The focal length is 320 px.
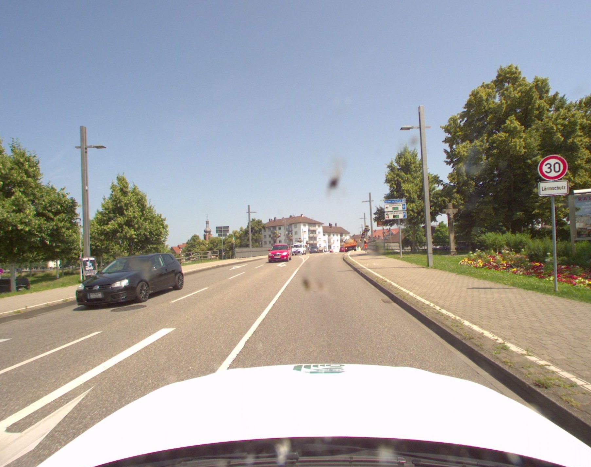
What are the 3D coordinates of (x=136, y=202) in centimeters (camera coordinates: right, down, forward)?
(-1127, -212, 2351)

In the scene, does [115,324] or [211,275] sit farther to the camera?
[211,275]

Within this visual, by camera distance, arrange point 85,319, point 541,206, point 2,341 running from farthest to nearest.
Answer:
point 541,206, point 85,319, point 2,341

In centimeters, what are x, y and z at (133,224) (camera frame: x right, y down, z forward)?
(-1094, -56, 2228)

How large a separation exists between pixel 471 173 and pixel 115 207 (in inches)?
1063

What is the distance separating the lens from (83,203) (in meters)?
16.1

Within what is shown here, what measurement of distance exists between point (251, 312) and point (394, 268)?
9.61 m

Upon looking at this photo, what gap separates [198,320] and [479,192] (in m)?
26.7

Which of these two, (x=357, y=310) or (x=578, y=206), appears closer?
(x=357, y=310)

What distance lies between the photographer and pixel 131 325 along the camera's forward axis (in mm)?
6793

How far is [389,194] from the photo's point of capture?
2813cm

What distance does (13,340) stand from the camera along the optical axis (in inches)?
247

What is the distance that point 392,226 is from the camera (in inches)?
1131

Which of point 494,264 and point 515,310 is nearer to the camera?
point 515,310

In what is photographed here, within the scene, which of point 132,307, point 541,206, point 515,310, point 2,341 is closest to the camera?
point 515,310

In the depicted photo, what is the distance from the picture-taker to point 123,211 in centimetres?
2368

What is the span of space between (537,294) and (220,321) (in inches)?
281

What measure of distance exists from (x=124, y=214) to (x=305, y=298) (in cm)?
1793

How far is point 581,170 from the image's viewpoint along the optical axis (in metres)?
21.4

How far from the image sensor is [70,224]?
17.2 metres

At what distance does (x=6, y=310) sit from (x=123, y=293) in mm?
3186

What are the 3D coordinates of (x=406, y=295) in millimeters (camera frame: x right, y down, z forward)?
(2942, 1621, 8143)

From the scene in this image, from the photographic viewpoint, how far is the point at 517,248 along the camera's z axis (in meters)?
18.6
